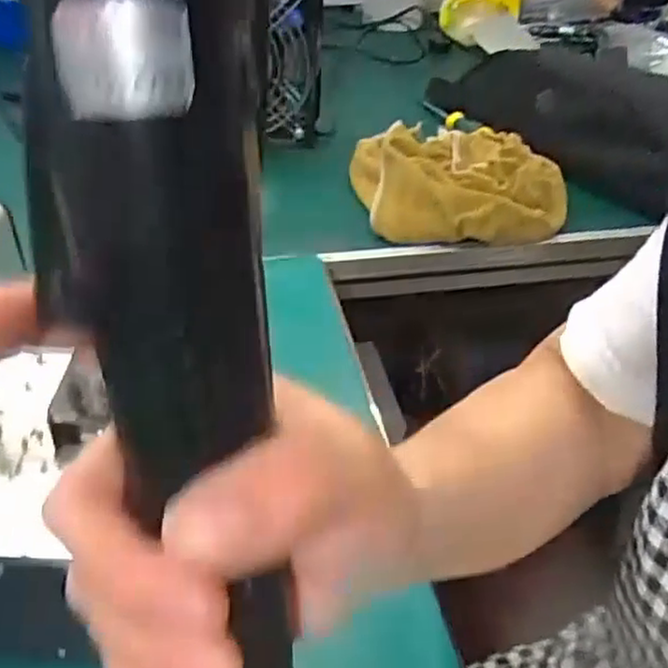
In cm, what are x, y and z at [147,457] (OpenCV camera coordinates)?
(-4.0, 2.7, 15.3)

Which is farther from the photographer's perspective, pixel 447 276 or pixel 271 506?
pixel 447 276

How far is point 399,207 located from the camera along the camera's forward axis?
53.5 centimetres

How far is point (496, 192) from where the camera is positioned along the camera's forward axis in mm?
536

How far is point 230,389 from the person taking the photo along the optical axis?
0.160m

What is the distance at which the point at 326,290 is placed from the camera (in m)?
0.526

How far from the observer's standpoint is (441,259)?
544 mm

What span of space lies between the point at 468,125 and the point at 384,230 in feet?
0.626

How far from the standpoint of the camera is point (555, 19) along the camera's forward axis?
0.922 m

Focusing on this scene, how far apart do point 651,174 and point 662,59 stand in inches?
9.62

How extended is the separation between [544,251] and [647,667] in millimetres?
336

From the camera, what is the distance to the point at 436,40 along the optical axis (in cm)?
87.6

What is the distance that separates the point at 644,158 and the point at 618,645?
0.395 metres

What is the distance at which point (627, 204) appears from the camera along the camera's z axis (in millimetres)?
592

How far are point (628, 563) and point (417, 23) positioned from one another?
834 millimetres

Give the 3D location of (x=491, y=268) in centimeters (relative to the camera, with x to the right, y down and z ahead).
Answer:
(12.8, -5.3, 57.2)

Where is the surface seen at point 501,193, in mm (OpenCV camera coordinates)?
(127, -107, 536)

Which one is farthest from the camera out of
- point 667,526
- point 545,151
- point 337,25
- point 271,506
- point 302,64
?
point 337,25

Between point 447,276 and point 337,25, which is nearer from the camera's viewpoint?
point 447,276

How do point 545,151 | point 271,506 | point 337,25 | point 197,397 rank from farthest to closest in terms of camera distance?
1. point 337,25
2. point 545,151
3. point 197,397
4. point 271,506

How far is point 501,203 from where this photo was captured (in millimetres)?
533

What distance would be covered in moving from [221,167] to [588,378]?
211mm
